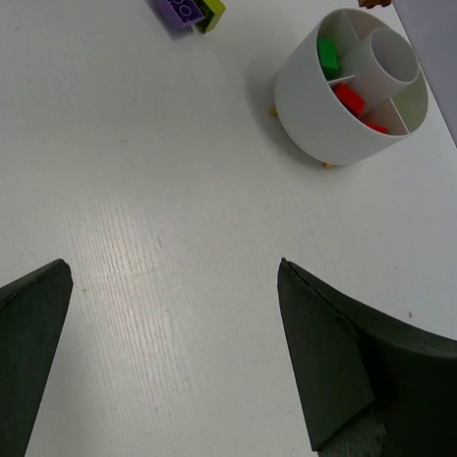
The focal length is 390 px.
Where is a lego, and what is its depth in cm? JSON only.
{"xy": [328, 56], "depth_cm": 36.9}
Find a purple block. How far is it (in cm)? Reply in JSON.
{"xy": [180, 10], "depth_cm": 40.6}
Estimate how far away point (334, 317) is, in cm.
9.2
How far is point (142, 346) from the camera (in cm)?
32.3
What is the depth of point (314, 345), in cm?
10.8
